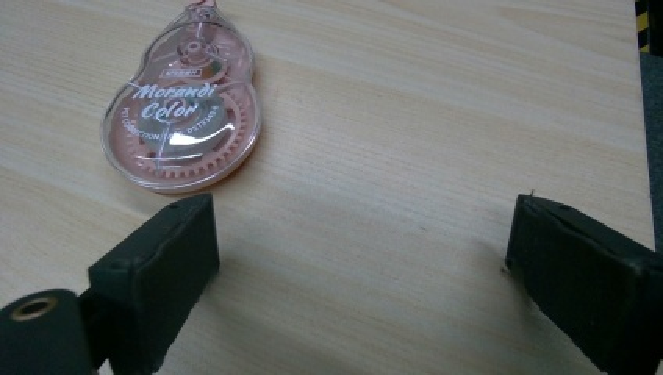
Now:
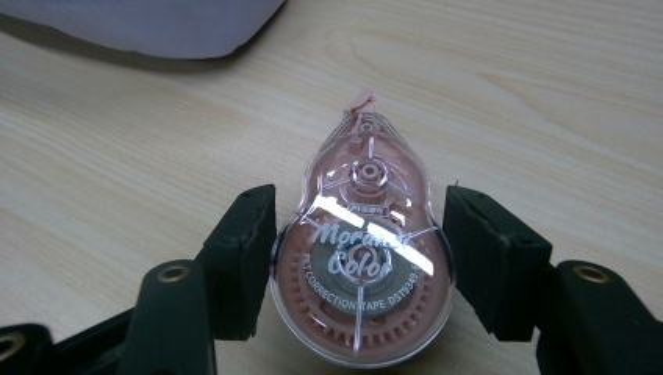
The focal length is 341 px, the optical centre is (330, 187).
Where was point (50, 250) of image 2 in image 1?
out of view
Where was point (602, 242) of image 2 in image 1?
[409, 91]
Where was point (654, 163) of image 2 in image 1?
[469, 29]
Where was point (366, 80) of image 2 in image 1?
out of view
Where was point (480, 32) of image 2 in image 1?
out of view
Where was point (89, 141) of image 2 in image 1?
out of view
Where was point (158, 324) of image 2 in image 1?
on the gripper
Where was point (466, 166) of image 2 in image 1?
[298, 40]
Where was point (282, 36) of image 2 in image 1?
out of view
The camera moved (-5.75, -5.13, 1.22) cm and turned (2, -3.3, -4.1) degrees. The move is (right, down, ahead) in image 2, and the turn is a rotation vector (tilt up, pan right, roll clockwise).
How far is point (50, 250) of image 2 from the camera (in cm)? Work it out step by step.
Match in image 1: out of view, so can't triangulate
Depth: about 12.5 cm
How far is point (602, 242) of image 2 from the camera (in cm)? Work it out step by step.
Match in image 1: (409, 91)
Lens distortion: small
Without the rotation = (409, 91) rotated by (-2, 3.3, 4.1) degrees = (436, 109)
Parallax in x = 436 - 602 = -166 px
Pixels from centre = 436 - 330 = 106 px
Depth = (focal length * move right - pixels from centre * move ahead) / parallax = (341 * (-5.75) - 106 * 1.22) / (-166) = (-1960.75 - 129.32) / (-166) = -2090.07 / (-166) = 12.6 cm
